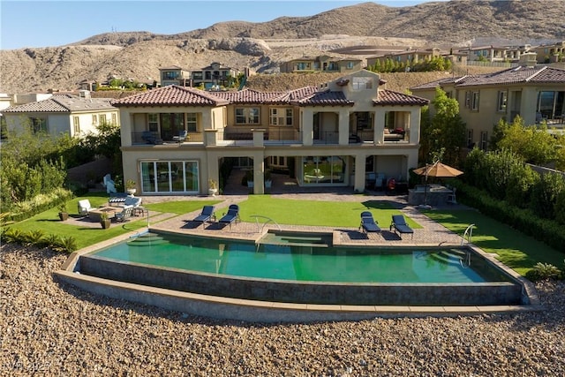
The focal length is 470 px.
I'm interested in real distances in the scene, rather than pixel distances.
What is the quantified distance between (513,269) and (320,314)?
24.4 ft

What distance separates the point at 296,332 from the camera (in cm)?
1445

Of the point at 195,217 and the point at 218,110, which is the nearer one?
the point at 195,217

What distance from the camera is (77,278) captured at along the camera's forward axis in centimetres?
1784

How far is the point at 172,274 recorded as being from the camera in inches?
677

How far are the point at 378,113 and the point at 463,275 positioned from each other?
613 inches

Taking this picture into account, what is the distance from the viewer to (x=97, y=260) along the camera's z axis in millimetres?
18719

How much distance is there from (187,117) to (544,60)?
65.5m

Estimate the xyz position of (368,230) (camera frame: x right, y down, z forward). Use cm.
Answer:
(381, 187, 2089)

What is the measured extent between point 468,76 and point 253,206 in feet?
79.9

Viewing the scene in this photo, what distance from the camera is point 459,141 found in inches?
1318

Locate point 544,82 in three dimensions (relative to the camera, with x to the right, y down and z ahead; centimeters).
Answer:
(1629, -659, 2939)

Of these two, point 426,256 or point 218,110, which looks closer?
point 426,256

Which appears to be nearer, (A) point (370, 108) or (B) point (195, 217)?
(B) point (195, 217)

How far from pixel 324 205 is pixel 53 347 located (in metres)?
16.3

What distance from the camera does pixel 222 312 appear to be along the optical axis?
15.5m

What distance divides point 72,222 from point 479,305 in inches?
746

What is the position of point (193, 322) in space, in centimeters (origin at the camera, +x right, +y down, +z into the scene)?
(-289, 436, 1536)

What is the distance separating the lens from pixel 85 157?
118 ft

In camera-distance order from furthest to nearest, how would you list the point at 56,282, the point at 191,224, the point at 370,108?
the point at 370,108, the point at 191,224, the point at 56,282

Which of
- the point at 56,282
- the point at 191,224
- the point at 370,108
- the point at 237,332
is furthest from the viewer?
the point at 370,108

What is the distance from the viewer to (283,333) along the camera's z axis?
1447 centimetres

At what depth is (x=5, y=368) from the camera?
1367cm
